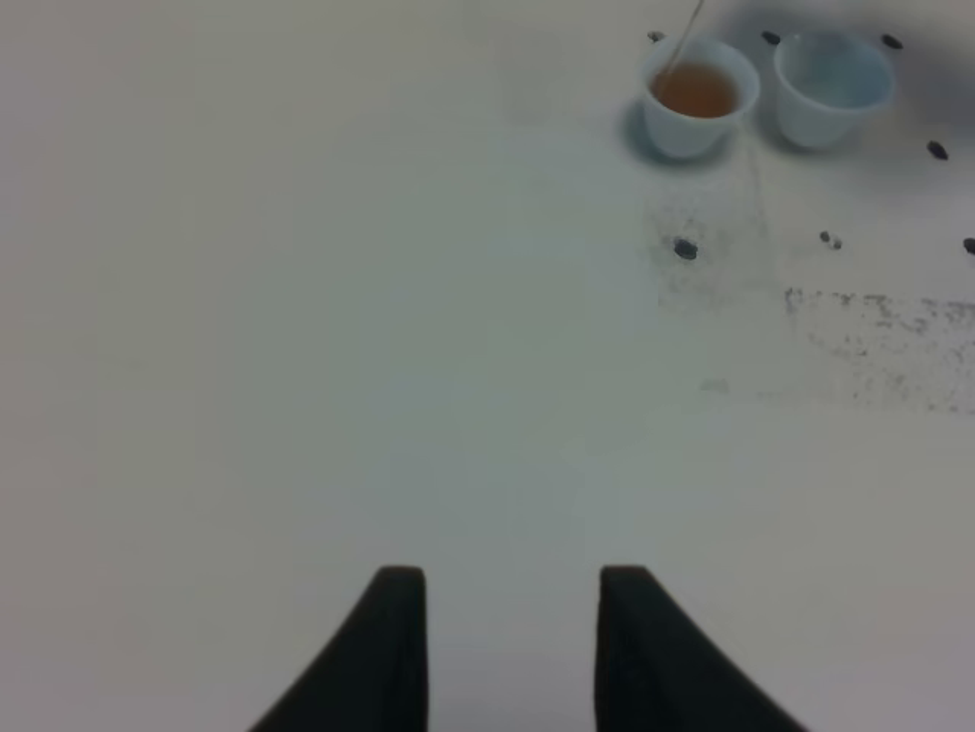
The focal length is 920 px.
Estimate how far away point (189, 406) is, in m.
0.382
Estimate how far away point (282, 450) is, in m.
0.375
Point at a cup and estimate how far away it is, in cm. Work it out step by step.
Pixel: (834, 77)
Edges: (777, 92), (893, 84)
Size in pixels = sqrt((893 - 777)^2 + (92 - 84)^2) = 116 px
Actual size ≈ 5.5 cm
Distance = focal length * actual size / size in pixels = 920 * 5.5 / 116 = 43.6 cm
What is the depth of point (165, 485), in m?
0.364
